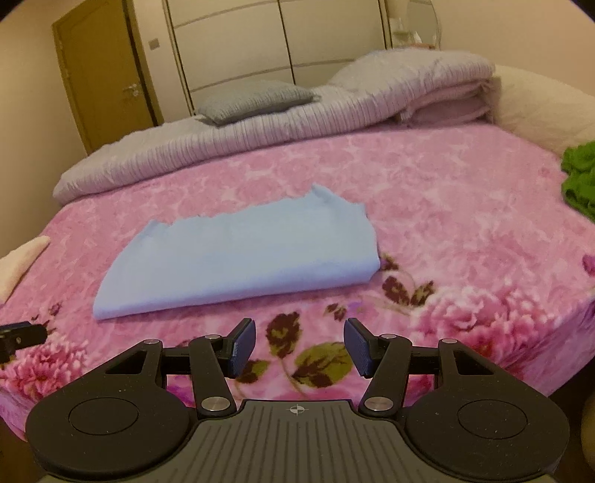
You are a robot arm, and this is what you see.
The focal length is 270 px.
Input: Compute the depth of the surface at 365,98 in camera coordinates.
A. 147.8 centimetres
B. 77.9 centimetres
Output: B
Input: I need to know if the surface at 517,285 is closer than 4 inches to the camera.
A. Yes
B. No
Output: B
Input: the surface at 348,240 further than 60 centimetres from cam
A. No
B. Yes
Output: A
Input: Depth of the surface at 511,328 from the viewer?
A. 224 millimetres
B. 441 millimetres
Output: A
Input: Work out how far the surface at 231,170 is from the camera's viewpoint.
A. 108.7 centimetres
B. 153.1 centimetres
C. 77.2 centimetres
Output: C
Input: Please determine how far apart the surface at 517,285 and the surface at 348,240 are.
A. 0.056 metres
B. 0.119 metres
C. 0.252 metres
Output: C
